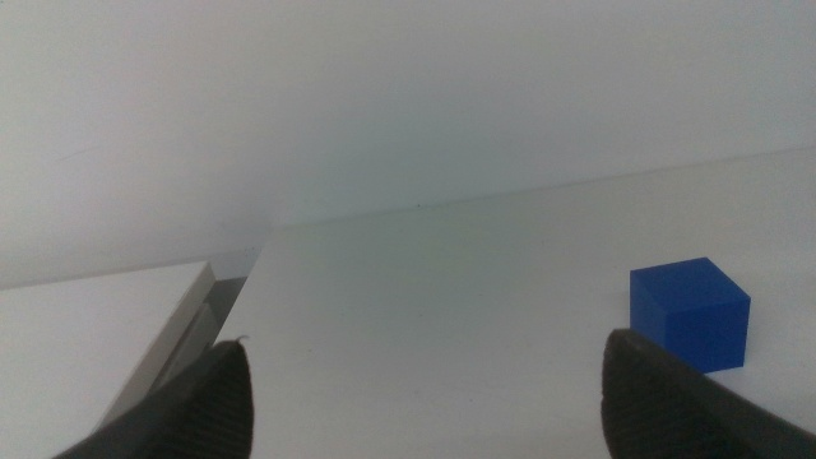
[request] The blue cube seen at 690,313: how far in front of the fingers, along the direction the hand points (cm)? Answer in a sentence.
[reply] Along where the gripper points, the separation between its tips and the blue cube seen at 690,313 is 19.0 cm.
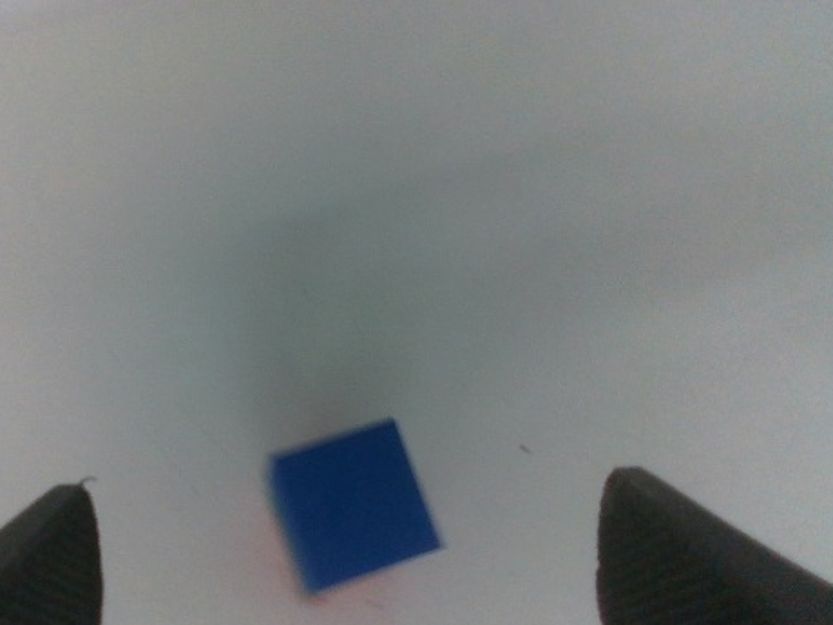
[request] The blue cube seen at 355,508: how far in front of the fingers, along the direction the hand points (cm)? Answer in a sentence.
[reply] Along where the gripper points, the separation between its tips and the blue cube seen at 355,508 is 15.1 cm.
